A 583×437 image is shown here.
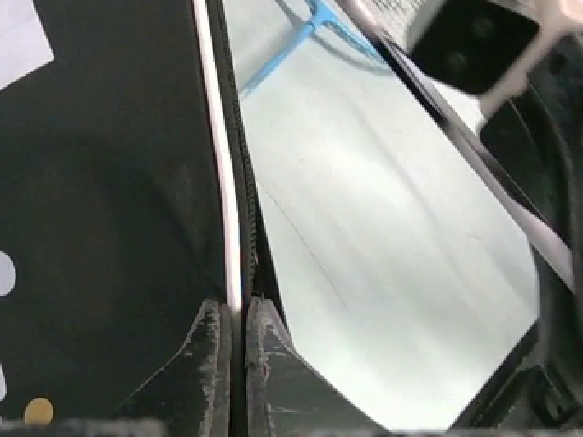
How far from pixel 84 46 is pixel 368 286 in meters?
0.281

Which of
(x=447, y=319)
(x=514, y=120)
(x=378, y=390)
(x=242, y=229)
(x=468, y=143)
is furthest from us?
(x=447, y=319)

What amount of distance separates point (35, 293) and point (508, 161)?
0.554 feet

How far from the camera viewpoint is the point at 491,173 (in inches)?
8.13

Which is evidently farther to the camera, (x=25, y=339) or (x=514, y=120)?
(x=514, y=120)

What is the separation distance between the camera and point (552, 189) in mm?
214

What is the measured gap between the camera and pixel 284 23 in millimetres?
491

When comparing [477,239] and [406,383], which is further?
[477,239]

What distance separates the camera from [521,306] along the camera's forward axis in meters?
0.499

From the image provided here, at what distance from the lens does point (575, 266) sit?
0.181 m

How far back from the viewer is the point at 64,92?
178 millimetres

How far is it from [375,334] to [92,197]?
0.273 meters

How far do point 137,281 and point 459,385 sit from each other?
0.323m

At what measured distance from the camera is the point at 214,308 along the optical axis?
0.446ft

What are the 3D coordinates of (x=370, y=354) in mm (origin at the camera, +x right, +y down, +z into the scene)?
(48, 85, 401)

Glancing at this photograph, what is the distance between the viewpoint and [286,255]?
398 mm

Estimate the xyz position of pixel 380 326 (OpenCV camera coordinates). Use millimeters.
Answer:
(56, 69, 414)

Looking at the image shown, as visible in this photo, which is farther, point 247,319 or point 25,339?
point 25,339

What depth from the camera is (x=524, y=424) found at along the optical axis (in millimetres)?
444

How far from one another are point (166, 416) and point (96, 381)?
86mm

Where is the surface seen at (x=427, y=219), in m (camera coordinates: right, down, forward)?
(0.099, 0.001, 0.480)

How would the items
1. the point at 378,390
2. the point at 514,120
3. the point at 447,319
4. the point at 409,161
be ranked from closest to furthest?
the point at 514,120
the point at 378,390
the point at 447,319
the point at 409,161

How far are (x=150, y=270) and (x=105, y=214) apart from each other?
0.021 m
